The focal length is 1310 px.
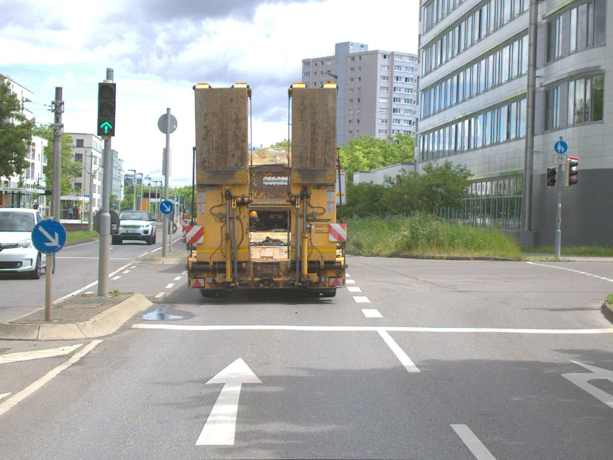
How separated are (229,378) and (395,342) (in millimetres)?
3835

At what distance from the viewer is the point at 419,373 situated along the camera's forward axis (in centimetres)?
1232

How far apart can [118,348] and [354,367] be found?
2.91 meters

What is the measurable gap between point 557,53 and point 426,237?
22.4m

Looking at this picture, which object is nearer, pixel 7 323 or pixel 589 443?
pixel 589 443

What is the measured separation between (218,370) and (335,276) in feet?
26.9

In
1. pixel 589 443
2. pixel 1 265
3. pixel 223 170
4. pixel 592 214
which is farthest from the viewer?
pixel 592 214

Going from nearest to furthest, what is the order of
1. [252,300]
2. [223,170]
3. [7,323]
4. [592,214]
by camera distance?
[7,323], [223,170], [252,300], [592,214]

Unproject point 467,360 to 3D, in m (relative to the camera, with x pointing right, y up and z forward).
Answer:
(1.66, -1.34, 13.54)

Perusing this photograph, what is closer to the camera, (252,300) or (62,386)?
(62,386)

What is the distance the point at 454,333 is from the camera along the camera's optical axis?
16.5m

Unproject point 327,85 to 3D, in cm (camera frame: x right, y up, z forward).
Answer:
(32, 223, 2040)

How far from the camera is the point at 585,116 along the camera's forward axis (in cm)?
5835

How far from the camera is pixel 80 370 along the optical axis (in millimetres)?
12415

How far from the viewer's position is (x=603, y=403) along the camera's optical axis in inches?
423

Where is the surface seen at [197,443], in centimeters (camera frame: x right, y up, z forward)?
(-72, -139, 863)

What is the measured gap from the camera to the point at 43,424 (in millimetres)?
9278

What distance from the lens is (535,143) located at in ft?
223

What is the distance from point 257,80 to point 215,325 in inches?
191

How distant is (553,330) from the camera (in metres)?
17.1

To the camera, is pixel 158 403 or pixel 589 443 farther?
pixel 158 403

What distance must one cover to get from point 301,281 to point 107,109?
399 cm

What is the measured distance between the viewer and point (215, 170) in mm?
20324
